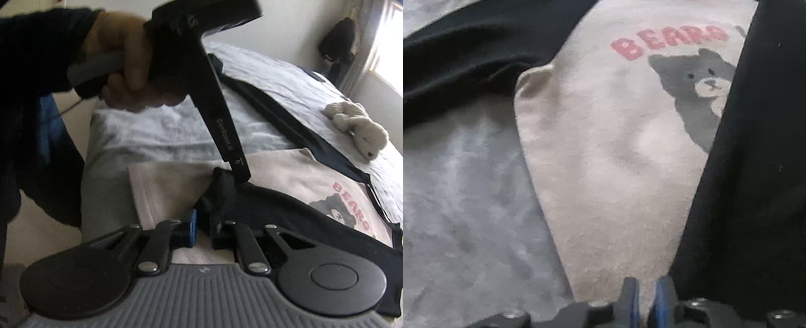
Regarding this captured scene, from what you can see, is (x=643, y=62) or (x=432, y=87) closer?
(x=432, y=87)

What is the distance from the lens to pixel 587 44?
0.296 meters

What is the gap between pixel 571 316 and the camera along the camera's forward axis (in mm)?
98

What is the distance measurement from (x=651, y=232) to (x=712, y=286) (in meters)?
0.041

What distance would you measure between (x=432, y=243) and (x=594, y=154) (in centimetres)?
10.3

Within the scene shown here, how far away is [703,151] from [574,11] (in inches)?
7.26

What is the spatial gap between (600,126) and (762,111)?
0.113 metres

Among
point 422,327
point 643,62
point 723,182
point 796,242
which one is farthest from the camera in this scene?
point 643,62

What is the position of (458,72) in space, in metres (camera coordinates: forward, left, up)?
(0.245, 0.099, 0.062)

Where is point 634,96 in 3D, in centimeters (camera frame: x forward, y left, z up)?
(26.1, -2.0, 4.6)

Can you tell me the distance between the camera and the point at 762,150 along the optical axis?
228 millimetres

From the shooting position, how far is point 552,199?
7.78 inches

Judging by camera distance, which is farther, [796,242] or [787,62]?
[787,62]

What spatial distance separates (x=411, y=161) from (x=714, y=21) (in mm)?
289

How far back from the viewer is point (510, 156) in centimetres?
21.9

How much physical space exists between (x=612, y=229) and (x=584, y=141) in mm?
61

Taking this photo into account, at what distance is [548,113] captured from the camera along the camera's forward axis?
23.6cm

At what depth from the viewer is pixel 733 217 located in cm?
19.6

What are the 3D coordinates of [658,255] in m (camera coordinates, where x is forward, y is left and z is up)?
(0.185, -0.026, -0.045)

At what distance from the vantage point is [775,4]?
379mm

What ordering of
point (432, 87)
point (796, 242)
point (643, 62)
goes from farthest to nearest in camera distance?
point (643, 62) → point (432, 87) → point (796, 242)

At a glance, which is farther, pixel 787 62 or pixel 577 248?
pixel 787 62

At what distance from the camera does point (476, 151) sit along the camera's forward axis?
0.220m
